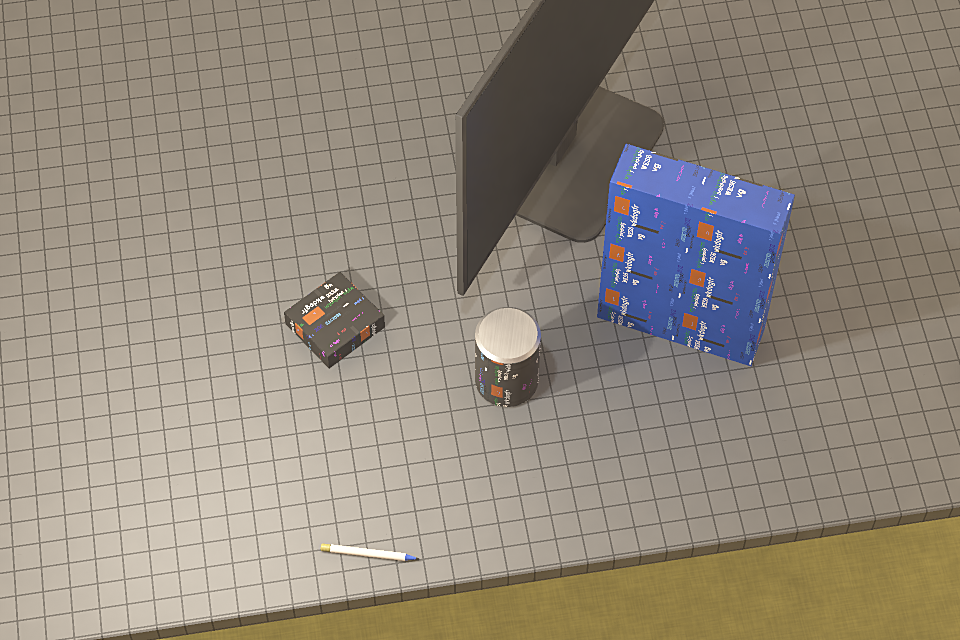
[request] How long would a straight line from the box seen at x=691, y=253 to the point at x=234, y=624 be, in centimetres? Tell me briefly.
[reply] About 65 centimeters apart.
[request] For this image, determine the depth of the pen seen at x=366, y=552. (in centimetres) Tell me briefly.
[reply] About 240 centimeters.
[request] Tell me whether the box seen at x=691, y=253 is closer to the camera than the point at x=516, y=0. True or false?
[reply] true
